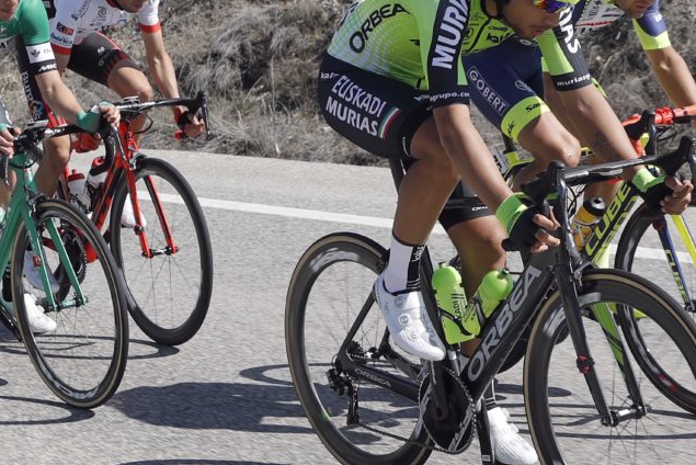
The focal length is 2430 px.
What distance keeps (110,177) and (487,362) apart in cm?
491

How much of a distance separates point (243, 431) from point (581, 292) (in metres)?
2.91

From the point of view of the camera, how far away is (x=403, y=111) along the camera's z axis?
8.36 metres

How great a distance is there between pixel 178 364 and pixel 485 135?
9794mm

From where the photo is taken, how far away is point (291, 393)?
412 inches

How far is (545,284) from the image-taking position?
23.6ft

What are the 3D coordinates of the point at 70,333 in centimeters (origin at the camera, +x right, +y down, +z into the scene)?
(-128, 47, 1123)

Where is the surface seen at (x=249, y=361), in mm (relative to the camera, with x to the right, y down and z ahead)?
(-456, 595, 11237)

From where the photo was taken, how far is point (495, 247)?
26.7 feet

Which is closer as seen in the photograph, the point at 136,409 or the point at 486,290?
the point at 486,290

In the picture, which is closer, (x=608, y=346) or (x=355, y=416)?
(x=608, y=346)

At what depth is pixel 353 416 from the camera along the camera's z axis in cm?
882

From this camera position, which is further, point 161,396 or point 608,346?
point 161,396

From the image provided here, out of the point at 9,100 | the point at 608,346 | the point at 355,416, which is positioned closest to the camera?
the point at 608,346

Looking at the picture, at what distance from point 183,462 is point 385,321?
1151mm

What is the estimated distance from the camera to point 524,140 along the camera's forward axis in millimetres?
8880

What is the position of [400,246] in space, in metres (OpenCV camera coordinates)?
(0.18, 0.05, 8.11)

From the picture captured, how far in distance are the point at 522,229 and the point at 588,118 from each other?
2.66 meters

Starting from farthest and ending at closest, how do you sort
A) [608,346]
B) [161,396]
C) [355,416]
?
[161,396] → [355,416] → [608,346]

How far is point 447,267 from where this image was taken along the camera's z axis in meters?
8.10

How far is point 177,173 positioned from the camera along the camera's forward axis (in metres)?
11.7

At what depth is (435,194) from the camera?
8053 millimetres

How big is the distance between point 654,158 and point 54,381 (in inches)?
150
